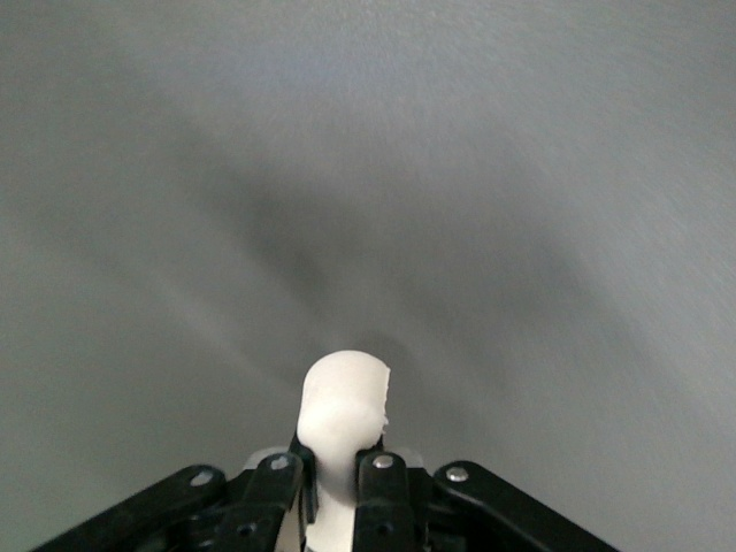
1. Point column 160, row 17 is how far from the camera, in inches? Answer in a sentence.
Point column 160, row 17 is at a depth of 6.0 in.
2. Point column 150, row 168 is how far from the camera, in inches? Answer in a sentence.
Point column 150, row 168 is at a depth of 6.9 in.
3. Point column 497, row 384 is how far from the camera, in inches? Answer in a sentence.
Point column 497, row 384 is at a depth of 7.8 in.
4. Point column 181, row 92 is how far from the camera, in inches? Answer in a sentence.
Point column 181, row 92 is at a depth of 6.4 in.
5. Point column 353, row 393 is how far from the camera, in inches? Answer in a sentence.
Point column 353, row 393 is at a depth of 5.3 in.
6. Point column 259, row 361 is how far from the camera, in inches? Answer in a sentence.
Point column 259, row 361 is at a depth of 8.1 in.
